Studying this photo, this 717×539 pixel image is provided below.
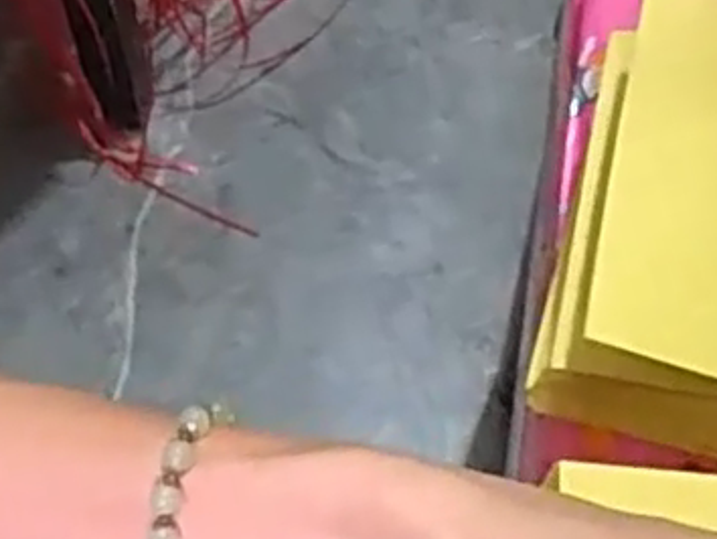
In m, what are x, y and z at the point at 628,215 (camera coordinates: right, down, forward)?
(0.098, -0.020, 0.426)

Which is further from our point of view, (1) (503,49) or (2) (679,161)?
(1) (503,49)

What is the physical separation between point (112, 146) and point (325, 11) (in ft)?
1.08

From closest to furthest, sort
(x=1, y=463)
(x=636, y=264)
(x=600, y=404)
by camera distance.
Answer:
(x=1, y=463), (x=636, y=264), (x=600, y=404)

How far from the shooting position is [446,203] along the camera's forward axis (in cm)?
140.1

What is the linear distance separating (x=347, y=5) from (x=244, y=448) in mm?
1266

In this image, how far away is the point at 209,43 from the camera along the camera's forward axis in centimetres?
147.1

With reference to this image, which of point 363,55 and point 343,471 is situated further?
point 363,55

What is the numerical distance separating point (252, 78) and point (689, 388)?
1.09 m

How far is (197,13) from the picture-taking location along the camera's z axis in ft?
4.85

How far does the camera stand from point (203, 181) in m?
1.39

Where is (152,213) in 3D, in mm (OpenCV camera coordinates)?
(-237, -65, 1385)

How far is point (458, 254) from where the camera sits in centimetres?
137.0

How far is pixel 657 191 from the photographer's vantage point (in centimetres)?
43.0

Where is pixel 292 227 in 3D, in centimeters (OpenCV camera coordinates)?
(-7.6, -4.8, 137.7)

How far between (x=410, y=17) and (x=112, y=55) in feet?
1.38

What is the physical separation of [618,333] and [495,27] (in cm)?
113.1

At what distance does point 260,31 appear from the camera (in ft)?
4.91

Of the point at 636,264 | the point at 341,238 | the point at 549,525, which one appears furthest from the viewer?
the point at 341,238

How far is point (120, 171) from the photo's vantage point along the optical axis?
1.41 m

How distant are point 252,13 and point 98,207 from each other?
0.32 m

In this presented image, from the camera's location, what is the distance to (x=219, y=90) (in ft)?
4.78
